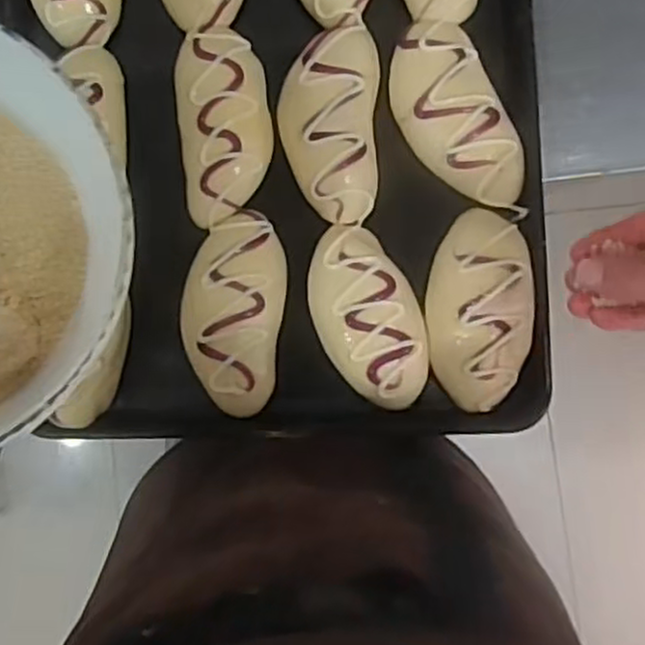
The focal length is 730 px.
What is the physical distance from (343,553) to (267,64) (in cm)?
35.3

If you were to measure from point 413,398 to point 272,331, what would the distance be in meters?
0.114

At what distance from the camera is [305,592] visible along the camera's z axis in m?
0.400

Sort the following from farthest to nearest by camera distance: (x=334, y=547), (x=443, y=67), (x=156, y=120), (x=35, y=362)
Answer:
1. (x=156, y=120)
2. (x=443, y=67)
3. (x=334, y=547)
4. (x=35, y=362)

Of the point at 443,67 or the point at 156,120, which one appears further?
the point at 156,120

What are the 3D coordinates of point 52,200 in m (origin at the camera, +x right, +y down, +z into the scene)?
(-0.149, -0.067, 0.386)

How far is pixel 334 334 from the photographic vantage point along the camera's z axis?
0.543 m

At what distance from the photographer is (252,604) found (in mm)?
390

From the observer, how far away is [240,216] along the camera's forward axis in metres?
0.549

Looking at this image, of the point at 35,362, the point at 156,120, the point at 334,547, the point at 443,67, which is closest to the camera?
the point at 35,362

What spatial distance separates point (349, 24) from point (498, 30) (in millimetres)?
115

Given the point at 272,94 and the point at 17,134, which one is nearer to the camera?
the point at 17,134

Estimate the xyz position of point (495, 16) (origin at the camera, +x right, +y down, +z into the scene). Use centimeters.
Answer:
(13.3, -23.6, 55.3)

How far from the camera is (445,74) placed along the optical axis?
0.526 m

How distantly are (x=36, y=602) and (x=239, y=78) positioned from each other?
1.329 feet

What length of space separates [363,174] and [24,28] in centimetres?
28.6

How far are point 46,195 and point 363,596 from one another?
27.0 centimetres

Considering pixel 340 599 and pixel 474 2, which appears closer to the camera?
pixel 340 599

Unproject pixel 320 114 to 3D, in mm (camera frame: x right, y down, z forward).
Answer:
(-1, -153, 524)

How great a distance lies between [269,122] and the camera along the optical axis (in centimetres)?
54.4

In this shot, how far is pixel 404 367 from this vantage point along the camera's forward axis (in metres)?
0.546

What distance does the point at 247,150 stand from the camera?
535 millimetres

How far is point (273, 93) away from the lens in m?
0.553
